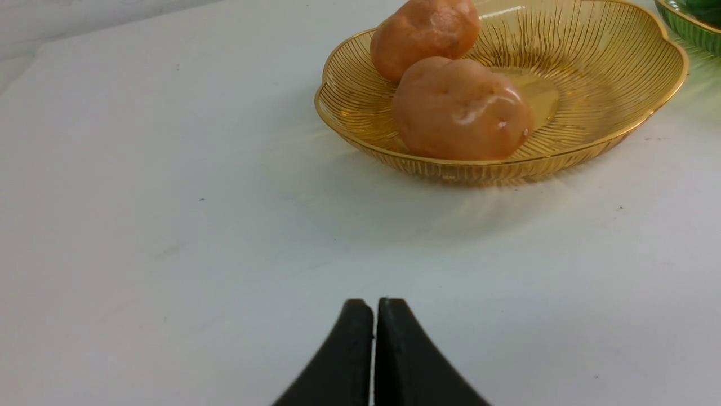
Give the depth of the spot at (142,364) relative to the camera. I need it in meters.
Its depth is about 0.270 m.

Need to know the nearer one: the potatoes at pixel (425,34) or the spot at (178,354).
It's the spot at (178,354).

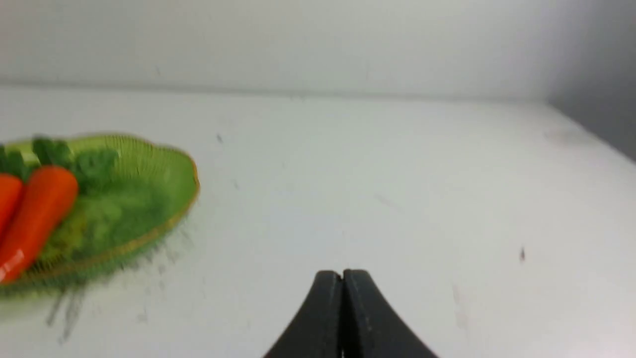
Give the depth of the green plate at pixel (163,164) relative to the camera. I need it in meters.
Its depth is about 0.467 m.

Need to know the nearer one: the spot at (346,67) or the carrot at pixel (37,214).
It's the carrot at pixel (37,214).

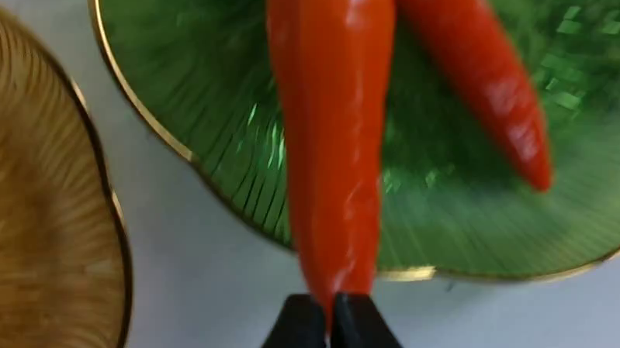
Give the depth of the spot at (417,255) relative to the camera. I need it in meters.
Its depth is about 0.256 m.

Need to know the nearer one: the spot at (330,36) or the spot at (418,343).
It's the spot at (330,36).

